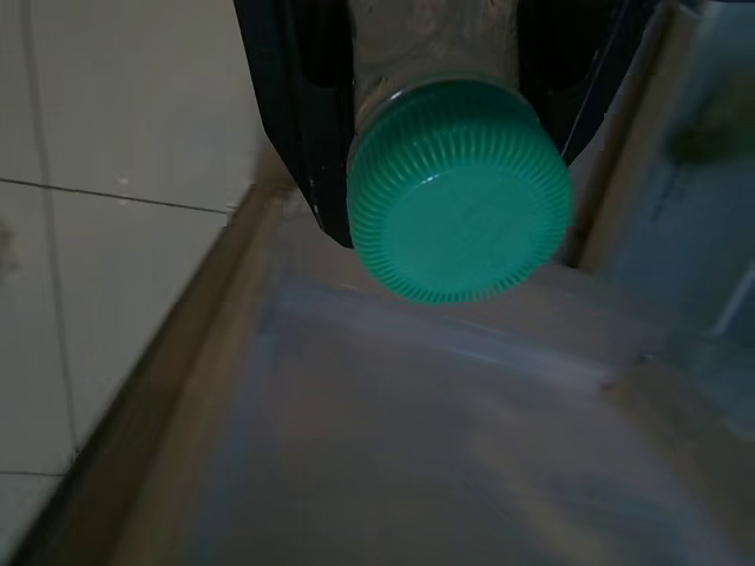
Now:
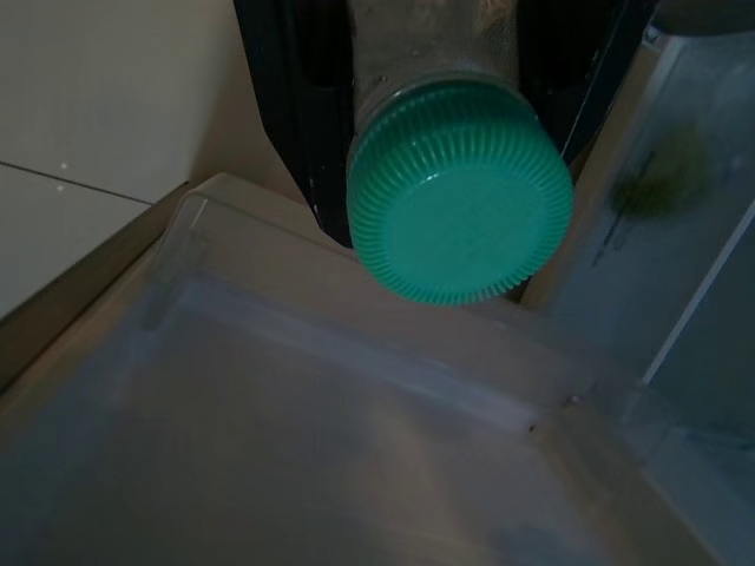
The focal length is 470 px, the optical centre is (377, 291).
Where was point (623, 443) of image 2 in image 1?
[701, 394]
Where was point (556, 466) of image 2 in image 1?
[633, 420]
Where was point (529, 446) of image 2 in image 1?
[604, 403]
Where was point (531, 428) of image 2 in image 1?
[604, 386]
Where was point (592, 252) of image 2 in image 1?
[649, 208]
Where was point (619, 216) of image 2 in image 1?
[677, 167]
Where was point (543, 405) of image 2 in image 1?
[614, 362]
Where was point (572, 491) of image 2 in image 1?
[652, 442]
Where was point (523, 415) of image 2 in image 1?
[595, 374]
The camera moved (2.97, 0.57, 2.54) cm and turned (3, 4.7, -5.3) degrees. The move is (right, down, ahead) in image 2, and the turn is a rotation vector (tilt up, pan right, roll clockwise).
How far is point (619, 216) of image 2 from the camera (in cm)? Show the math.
In image 1: (677, 167)
Lens distortion: small
Without the rotation = (677, 167) rotated by (-3, -4.7, 5.3) degrees = (631, 223)
Disparity in x = 631 - 619 = 12 px
Pixels from centre = 631 - 377 = 254 px
Depth = (focal length · move right - pixels from centre · move ahead) / disparity = (470 · 2.97 - 254 · 2.54) / 12 = (1395.9 - 645.16) / 12 = 750.74 / 12 = 62.6 cm
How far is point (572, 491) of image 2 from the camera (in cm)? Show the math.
In image 1: (652, 442)
Lens distortion: small
Without the rotation = (652, 442) rotated by (-3, -4.7, 5.3) degrees = (592, 485)
Disparity in x = 592 - 572 = 20 px
Pixels from centre = 592 - 377 = 215 px
Depth = (focal length · move right - pixels from centre · move ahead) / disparity = (470 · 2.97 - 215 · 2.54) / 20 = (1395.9 - 546.1) / 20 = 849.8 / 20 = 42.5 cm
